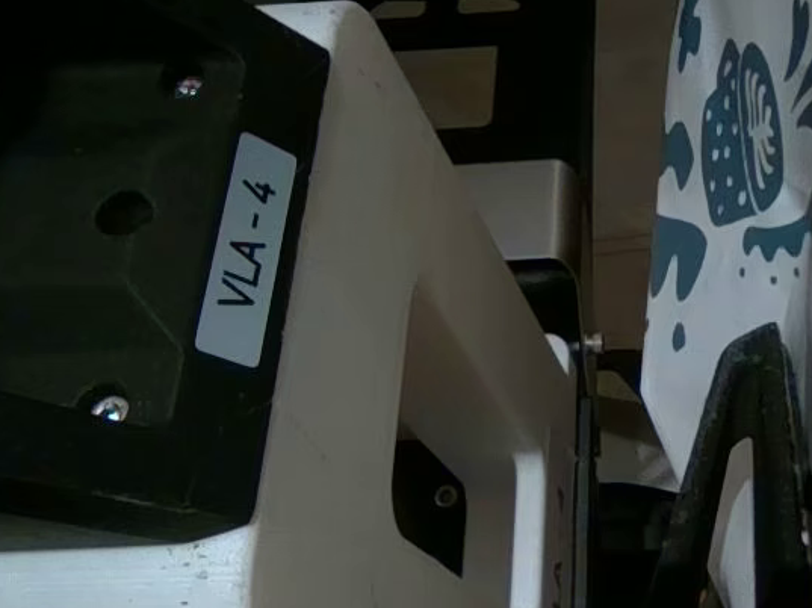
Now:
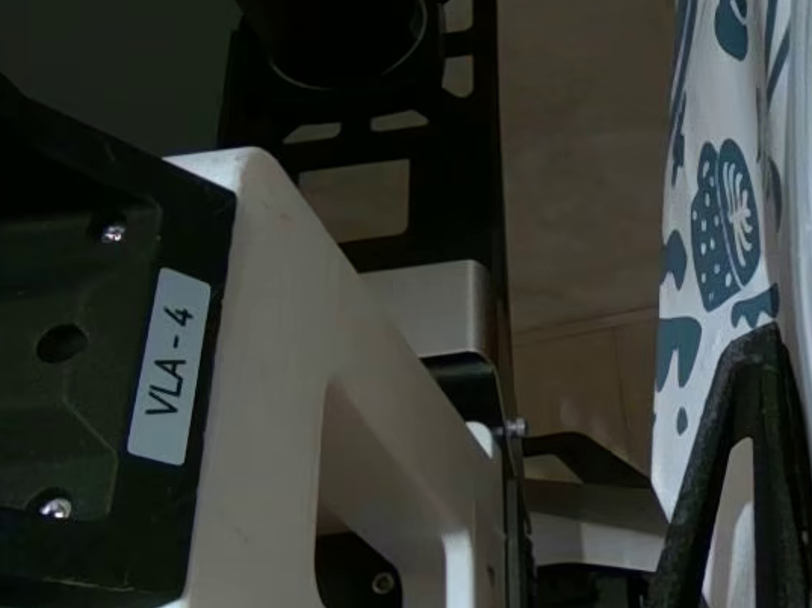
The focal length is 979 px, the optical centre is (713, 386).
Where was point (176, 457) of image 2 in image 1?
[249, 357]
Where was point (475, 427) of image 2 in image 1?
[554, 340]
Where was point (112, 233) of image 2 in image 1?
[187, 88]
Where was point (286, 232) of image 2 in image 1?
[380, 103]
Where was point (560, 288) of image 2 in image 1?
[629, 199]
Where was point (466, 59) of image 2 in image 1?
out of view
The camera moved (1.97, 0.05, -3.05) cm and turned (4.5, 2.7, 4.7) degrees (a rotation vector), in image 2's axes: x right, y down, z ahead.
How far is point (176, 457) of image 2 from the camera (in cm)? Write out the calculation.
In image 1: (249, 357)
Lens distortion: small
Without the rotation = (249, 357) rotated by (-4.5, -2.7, -4.7) degrees = (192, 475)
Parallax in y = 475 - 457 = 18 px
Pixels from centre = 475 - 386 = 89 px
Depth = (focal length * move down - pixels from centre * move ahead) / parallax = (979 * 0.05 - 89 * (-3.05)) / 18 = (48.95 - (-271.45)) / 18 = 320.4 / 18 = 17.8 cm
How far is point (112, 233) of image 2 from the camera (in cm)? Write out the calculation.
In image 1: (187, 88)
Lens distortion: small
Without the rotation = (187, 88) rotated by (-4.5, -2.7, -4.7) degrees = (117, 209)
Parallax in y = 209 - 233 = -24 px
Pixels from centre = 209 - 386 = -177 px
Depth = (focal length * move down - pixels from centre * move ahead) / parallax = (979 * 0.05 - (-177) * (-3.05)) / (-24) = (48.95 - 539.85) / (-24) = -490.9 / (-24) = 20.5 cm
